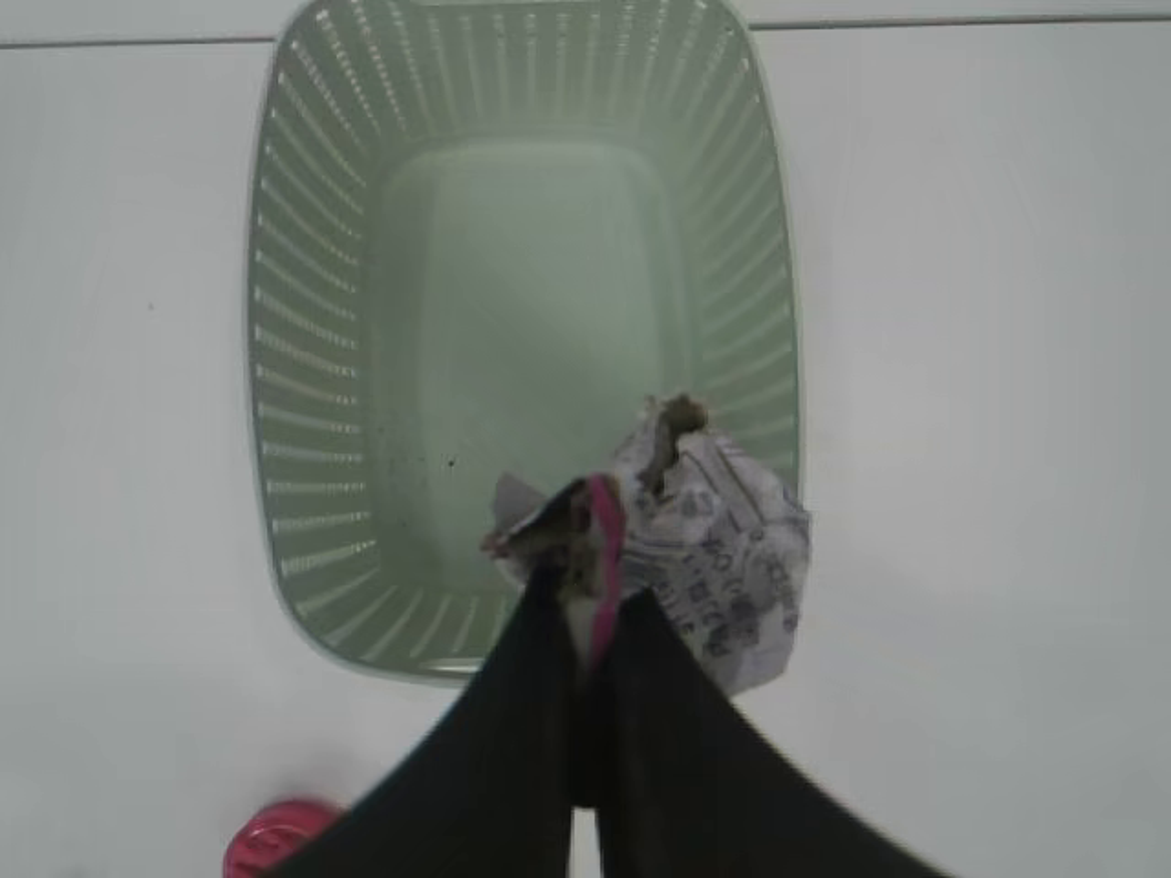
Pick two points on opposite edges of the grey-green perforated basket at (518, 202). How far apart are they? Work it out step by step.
Physical span ≈ 15.9 cm
Edge pixels: (249, 339), (794, 339)
Apparent span = 794 − 249 = 545 px
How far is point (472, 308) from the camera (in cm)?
34.8
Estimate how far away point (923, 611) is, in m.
0.342
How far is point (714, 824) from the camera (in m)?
0.065
